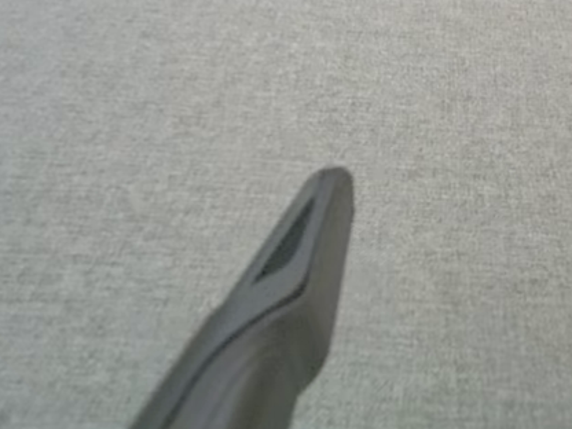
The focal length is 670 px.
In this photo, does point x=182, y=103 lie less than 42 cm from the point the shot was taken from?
yes
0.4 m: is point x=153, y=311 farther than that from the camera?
no
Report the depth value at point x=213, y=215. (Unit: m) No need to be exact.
0.18 m
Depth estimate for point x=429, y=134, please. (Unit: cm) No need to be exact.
19 cm
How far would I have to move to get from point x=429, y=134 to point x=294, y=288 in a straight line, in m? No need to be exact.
0.12 m
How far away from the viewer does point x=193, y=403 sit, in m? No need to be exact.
0.08 m
